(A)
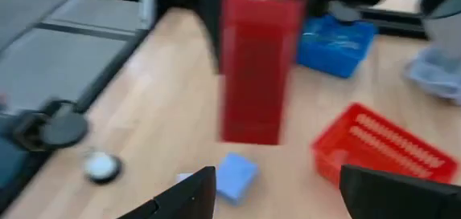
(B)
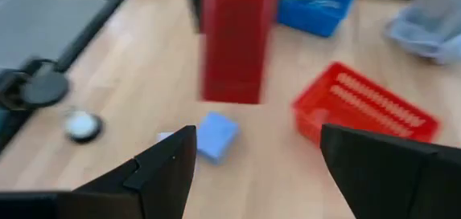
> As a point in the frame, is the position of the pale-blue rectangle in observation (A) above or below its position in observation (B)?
below
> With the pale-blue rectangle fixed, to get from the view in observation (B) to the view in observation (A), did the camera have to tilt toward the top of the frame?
yes
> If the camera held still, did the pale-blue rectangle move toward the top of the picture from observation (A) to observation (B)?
yes
